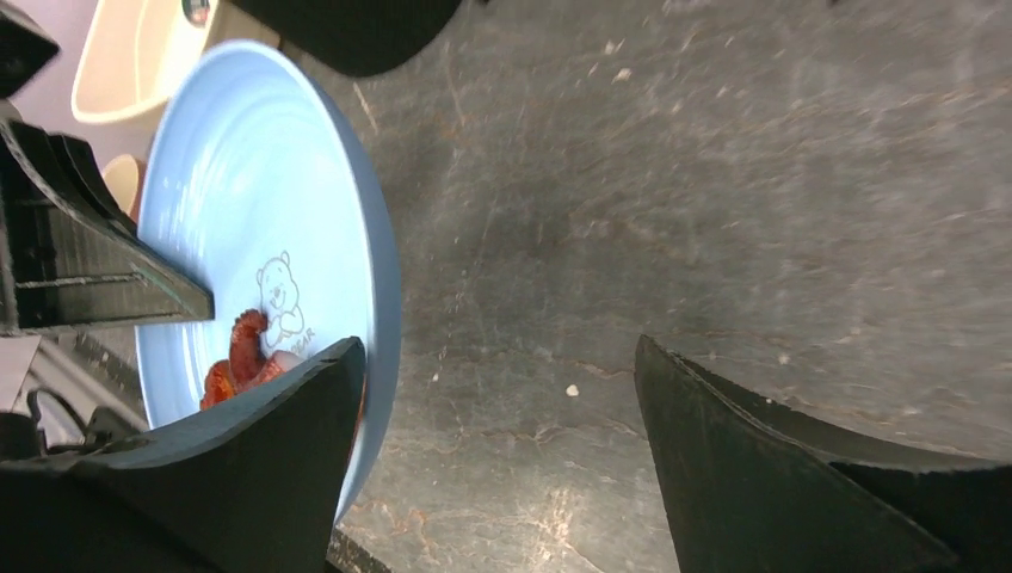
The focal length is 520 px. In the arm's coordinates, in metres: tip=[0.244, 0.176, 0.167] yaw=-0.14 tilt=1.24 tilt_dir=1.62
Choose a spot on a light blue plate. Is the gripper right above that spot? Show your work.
Light blue plate: pixel (265, 217)
Where the gripper would land: (639, 396)
Gap right in the image ≈ -0.118 m
Gap up in the image ≈ 0.068 m
Image right, in the arm's axes = (cos(yaw), sin(yaw)) = (cos(-0.14), sin(-0.14)) = (0.990, -0.140)
Image up, in the arm's axes = (-sin(yaw), cos(yaw)) = (0.140, 0.990)
Move = gap right × image right + gap up × image up = -0.118 × (0.990, -0.140) + 0.068 × (0.140, 0.990) = (-0.107, 0.084) m
New position = tip + move = (0.244, 0.176) + (-0.107, 0.084) = (0.137, 0.260) m
Distance to move = √((-0.107)² + 0.084²) = 0.136 m
Lined up (within 0.02 m)? 0.136 ≥ 0.02, so no
